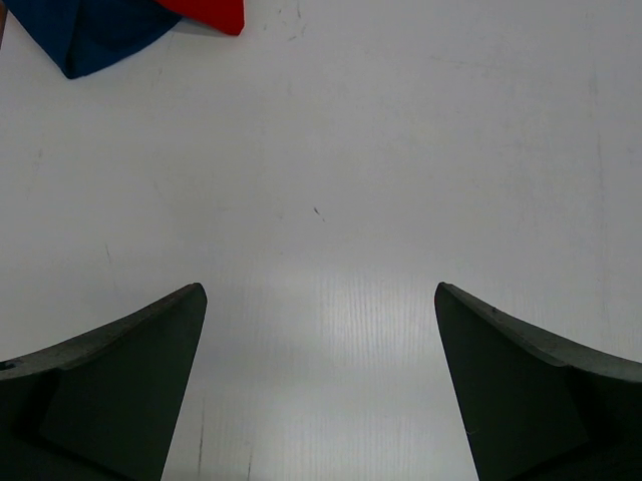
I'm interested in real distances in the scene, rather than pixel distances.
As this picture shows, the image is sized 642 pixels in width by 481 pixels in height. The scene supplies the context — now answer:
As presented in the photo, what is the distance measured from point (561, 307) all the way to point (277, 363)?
0.279m

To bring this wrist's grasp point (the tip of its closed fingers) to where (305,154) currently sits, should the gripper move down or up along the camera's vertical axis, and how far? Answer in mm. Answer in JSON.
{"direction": "up", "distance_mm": 104}

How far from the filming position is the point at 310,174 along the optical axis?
1.209 ft

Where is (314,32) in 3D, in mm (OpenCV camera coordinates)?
(-9, -216, 393)

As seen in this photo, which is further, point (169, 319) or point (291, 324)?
point (291, 324)

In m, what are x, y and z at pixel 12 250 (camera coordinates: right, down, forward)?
(-0.261, 0.003, 0.326)

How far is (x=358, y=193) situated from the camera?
1.219 ft

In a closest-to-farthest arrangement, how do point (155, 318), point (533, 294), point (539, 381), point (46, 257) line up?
point (539, 381) < point (155, 318) < point (46, 257) < point (533, 294)

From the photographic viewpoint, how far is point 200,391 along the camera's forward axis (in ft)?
1.074

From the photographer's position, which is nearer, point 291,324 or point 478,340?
point 478,340

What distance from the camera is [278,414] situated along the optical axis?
333 millimetres

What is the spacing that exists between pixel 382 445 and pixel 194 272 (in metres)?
0.223

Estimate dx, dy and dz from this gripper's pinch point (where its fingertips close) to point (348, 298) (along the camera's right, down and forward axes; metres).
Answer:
(0.024, 0.029, 0.206)

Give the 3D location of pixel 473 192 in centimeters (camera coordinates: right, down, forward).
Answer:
(14.8, -5.3, 38.8)

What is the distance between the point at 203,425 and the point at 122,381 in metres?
0.268

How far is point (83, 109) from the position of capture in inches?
13.81

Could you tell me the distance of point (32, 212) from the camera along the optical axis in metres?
0.332

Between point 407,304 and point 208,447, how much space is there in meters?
0.210

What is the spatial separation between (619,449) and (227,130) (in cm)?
36.1

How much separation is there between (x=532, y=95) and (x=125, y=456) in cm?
47.0

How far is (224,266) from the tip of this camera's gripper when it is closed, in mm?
214

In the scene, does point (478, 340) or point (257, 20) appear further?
point (257, 20)

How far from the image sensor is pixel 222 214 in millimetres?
352

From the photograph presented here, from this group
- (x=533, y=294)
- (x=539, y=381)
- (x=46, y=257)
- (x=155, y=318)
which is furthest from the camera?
(x=533, y=294)

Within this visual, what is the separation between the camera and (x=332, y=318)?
1.151 ft

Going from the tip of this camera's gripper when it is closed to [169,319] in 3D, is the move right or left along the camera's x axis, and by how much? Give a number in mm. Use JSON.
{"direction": "left", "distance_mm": 44}

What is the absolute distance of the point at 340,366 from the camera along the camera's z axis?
34.5cm
